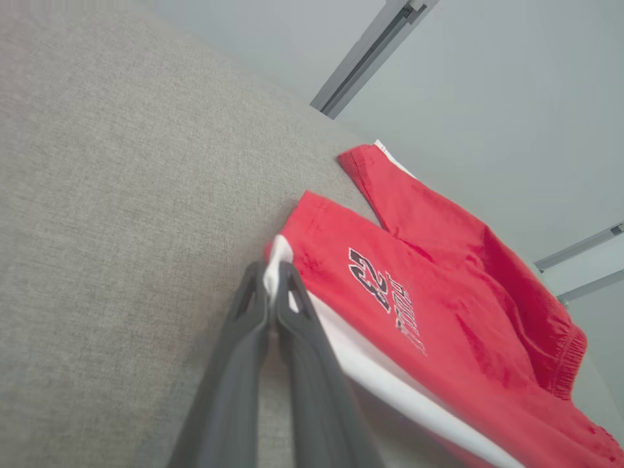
point column 1, row 80 depth - 13 centimetres.
point column 504, row 383 distance to camera - 23 centimetres.
larger camera distance point column 67, row 192 or point column 64, row 81 - Point column 64, row 81.
point column 64, row 320 camera depth - 10 centimetres.
larger camera distance point column 481, row 57 or point column 339, row 254 - Point column 481, row 57.
